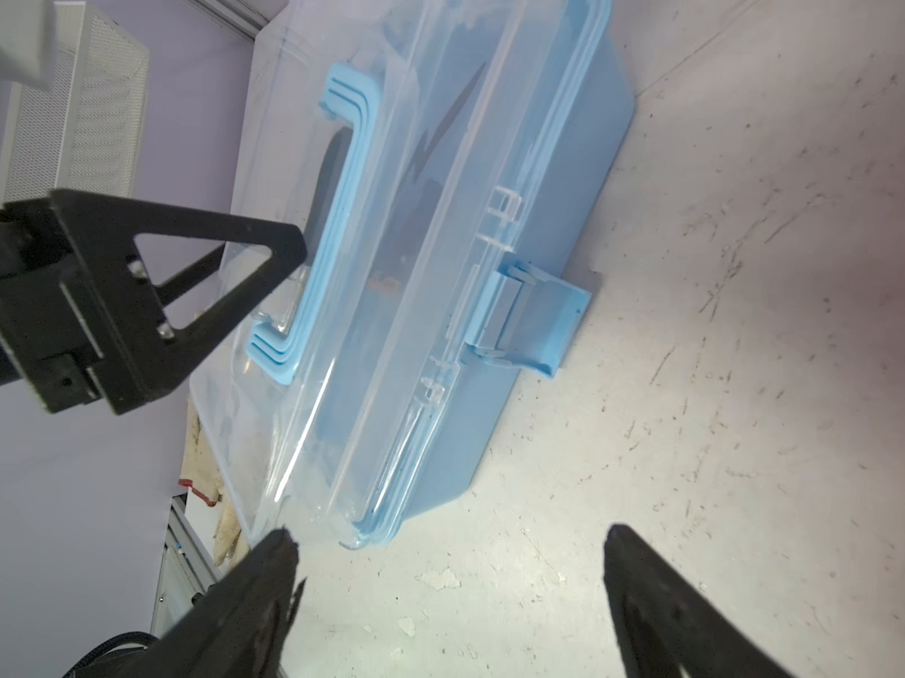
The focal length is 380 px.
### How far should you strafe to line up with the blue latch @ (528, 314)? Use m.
right 0.039

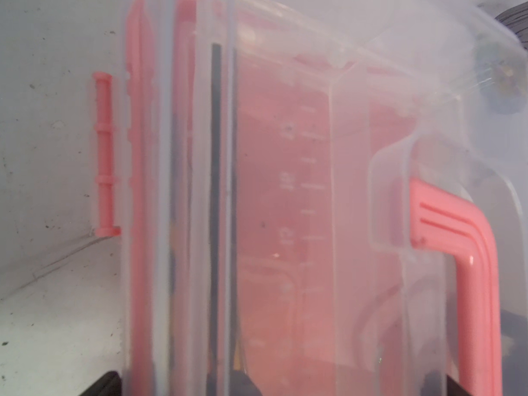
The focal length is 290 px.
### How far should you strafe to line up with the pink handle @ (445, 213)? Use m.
right 0.054

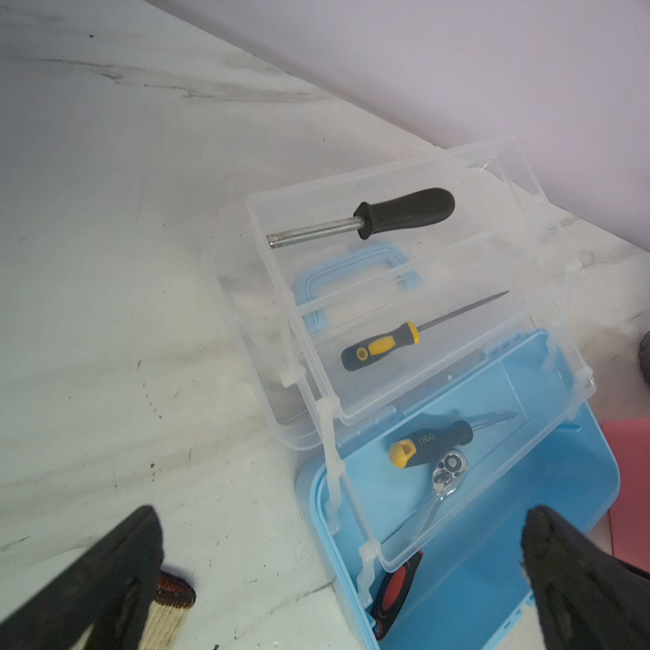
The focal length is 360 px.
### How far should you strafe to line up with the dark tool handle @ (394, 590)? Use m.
right 0.036

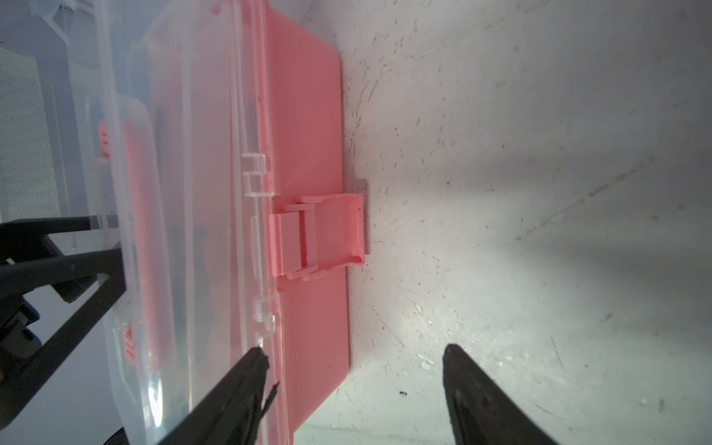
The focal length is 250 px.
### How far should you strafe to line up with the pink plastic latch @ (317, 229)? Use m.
left 0.023

